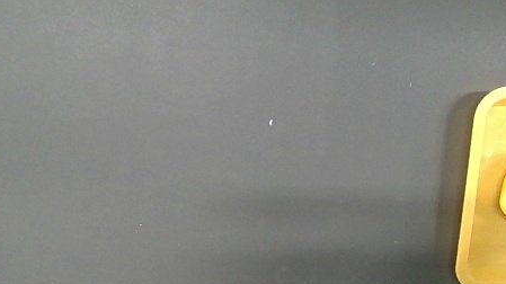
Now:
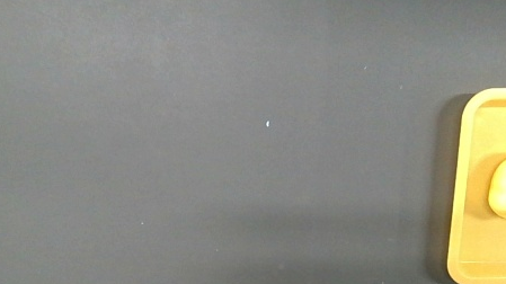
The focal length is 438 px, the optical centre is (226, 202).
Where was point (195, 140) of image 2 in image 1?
[195, 139]
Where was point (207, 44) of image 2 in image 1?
[208, 39]
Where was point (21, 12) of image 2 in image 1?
[13, 5]
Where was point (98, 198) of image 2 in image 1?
[95, 199]
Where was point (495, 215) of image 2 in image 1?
out of view
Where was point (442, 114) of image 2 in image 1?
[453, 113]
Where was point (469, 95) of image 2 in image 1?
[482, 93]
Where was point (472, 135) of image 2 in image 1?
[484, 135]
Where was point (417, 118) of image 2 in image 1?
[427, 117]
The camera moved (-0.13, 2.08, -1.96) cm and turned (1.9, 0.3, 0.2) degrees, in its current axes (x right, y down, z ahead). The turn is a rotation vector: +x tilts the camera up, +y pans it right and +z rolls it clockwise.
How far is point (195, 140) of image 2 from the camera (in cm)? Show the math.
In image 1: (195, 139)
Lens distortion: small
Corrected for the turn = (195, 139) rotated by (-1.9, -0.3, -0.2) degrees = (193, 154)
Parallax in y = 154 − 140 = 14 px
Pixels from centre = 154 − 202 = -48 px
Depth = (focal length × move down − pixels from centre × move ahead) ÷ parallax = (438 × 2.08 − (-48) × (-1.96)) ÷ 14 = (911.04 − 94.08) ÷ 14 = 816.96 ÷ 14 = 58.4 cm
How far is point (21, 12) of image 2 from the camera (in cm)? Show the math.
In image 1: (13, 5)
Lens distortion: small
Corrected for the turn = (13, 5) rotated by (-1.9, -0.3, -0.2) degrees = (13, 22)
Parallax in y = 22 − 12 = 10 px
Pixels from centre = 22 − 202 = -180 px
Depth = (focal length × move down − pixels from centre × move ahead) ÷ parallax = (438 × 2.08 − (-180) × (-1.96)) ÷ 10 = (911.04 − 352.8) ÷ 10 = 558.24 ÷ 10 = 55.8 cm
